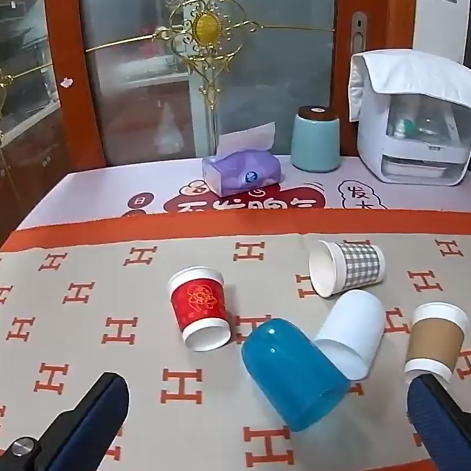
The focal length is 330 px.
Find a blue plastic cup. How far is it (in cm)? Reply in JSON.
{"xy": [297, 378], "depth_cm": 29.1}
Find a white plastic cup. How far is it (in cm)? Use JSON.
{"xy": [348, 339], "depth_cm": 32.6}
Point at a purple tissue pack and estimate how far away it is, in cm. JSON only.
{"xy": [245, 170], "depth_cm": 63.0}
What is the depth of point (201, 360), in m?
0.375
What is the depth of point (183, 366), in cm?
36.9
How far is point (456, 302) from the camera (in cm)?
43.6
